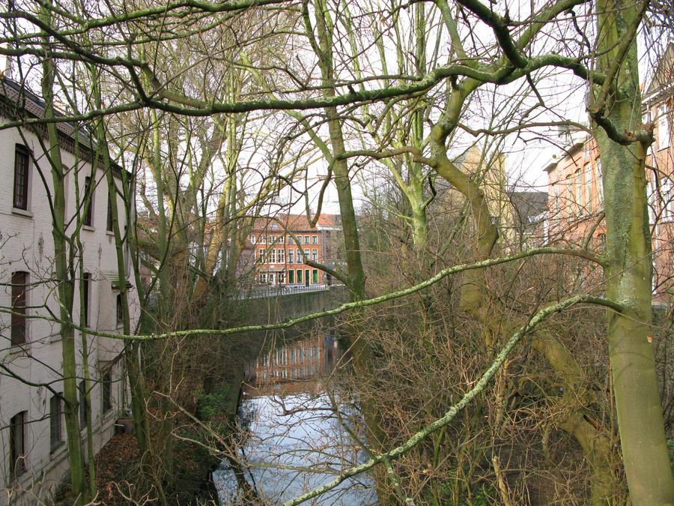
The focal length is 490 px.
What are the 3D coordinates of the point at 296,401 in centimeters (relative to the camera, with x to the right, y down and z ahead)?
(-58, 216, 721)

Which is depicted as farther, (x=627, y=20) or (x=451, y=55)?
(x=451, y=55)

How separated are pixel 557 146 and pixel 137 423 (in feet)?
28.6

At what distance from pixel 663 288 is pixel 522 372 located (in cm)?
200

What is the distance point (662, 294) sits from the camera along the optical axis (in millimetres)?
5793

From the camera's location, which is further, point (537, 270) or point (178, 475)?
point (178, 475)

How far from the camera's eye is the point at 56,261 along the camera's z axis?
794cm

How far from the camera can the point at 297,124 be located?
3689 millimetres

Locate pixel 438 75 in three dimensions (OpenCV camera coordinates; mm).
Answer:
(613, -1072, 2986)

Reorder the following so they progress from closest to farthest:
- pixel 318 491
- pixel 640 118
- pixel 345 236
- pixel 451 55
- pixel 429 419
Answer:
pixel 318 491
pixel 640 118
pixel 451 55
pixel 429 419
pixel 345 236

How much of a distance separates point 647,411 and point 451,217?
23.4ft

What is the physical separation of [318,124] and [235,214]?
135 cm

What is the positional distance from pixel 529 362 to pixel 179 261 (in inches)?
461

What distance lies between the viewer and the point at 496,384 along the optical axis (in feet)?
16.8

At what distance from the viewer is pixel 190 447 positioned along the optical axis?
12.7 m

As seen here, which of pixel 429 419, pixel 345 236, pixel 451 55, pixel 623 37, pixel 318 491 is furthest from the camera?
pixel 345 236

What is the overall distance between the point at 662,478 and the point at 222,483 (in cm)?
1015

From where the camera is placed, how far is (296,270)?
57.2 meters

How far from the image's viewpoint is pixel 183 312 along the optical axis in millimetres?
12312

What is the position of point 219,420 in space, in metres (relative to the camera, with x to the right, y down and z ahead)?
(-3.17, 4.54, 13.38)

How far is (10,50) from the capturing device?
259cm

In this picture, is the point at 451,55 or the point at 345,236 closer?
the point at 451,55

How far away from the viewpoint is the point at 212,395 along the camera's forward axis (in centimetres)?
1526
